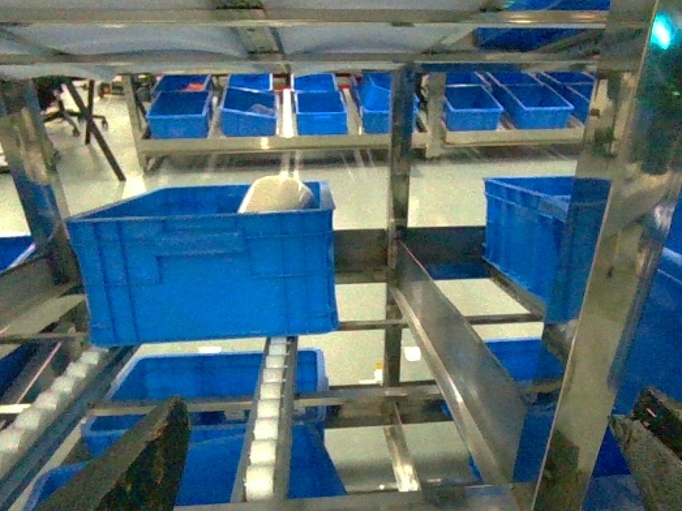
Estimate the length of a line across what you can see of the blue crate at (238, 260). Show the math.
Physical size ≈ 30.3 cm
Edge pixels: (81, 270), (334, 255)
Size in the image = √((334 − 81)² + (270 − 255)²) = 253 px
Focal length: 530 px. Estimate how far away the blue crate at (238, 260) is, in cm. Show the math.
Distance = focal length × physical size / size in the image = 530 × 30.3 / 253 = 63.5 cm
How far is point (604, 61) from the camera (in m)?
0.258
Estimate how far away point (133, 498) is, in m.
0.078
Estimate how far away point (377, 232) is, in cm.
106.5
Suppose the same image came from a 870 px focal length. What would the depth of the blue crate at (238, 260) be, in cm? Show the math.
Distance = focal length × physical size / size in the image = 870 × 30.3 / 253 = 104.2 cm
